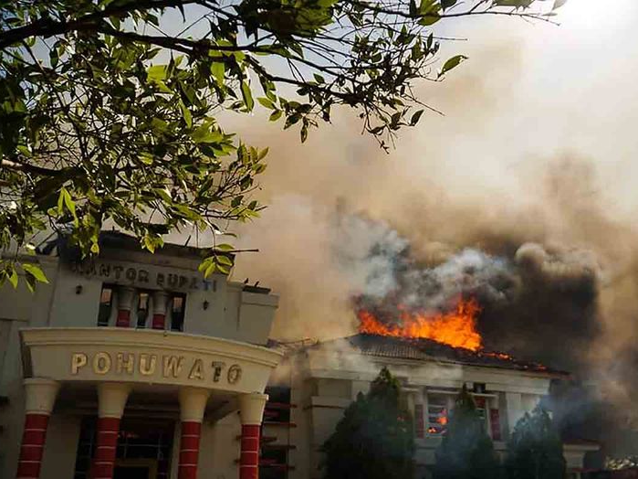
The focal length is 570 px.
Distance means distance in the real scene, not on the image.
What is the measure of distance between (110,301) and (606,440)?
26.1 m

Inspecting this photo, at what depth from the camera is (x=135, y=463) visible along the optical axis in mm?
18382

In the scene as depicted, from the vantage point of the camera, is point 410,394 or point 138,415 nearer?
point 138,415

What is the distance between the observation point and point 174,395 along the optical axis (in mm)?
16100

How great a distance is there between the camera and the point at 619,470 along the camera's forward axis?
2468cm

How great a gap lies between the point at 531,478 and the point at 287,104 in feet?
68.0

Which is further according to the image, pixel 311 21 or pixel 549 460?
pixel 549 460

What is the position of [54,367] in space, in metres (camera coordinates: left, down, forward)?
(6.59, 3.17, 14.15)

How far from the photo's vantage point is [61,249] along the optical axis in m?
18.9

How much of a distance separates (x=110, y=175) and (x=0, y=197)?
2.47 meters

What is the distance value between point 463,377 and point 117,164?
21223mm

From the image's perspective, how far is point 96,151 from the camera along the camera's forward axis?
4932 mm

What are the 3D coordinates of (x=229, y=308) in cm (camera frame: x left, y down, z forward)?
(326, 251, 2069)

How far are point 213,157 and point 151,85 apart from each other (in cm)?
109

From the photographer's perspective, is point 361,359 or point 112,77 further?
point 361,359

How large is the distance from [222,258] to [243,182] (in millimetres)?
934

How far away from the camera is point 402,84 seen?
4.52m

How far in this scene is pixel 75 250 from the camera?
19058 millimetres

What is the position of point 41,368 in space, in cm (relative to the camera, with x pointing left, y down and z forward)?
(690, 321, 1414)

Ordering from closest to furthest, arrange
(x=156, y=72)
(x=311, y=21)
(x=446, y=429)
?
(x=311, y=21)
(x=156, y=72)
(x=446, y=429)

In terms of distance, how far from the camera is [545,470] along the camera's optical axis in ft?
69.5

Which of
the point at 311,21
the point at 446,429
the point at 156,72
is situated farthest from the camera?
the point at 446,429

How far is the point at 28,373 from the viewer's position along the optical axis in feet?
50.6
